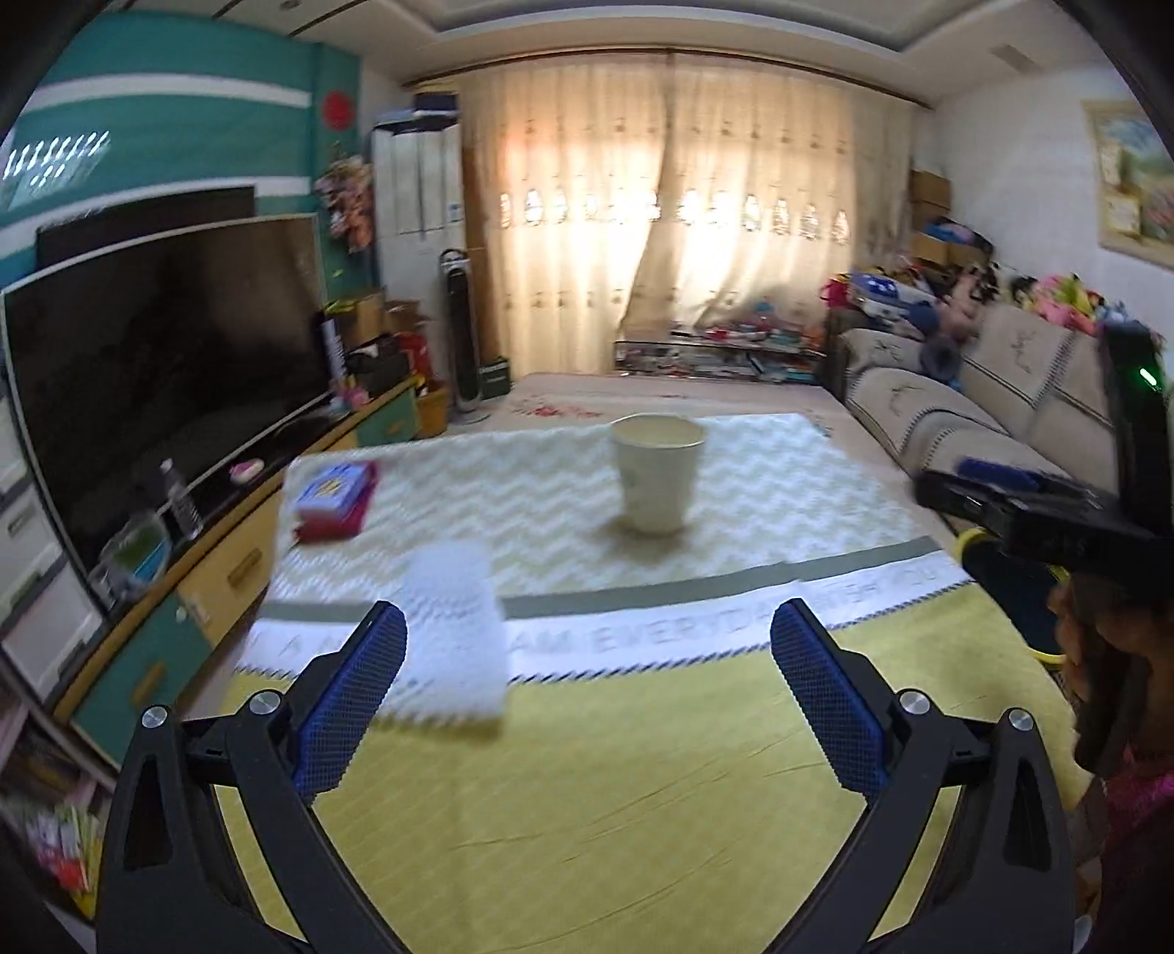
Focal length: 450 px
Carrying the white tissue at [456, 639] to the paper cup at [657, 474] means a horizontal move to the right in the frame.
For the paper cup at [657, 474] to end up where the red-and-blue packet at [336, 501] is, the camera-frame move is 27.6 cm to the left, 2.3 cm down and 2.4 cm forward.
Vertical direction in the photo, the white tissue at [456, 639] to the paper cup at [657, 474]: up.
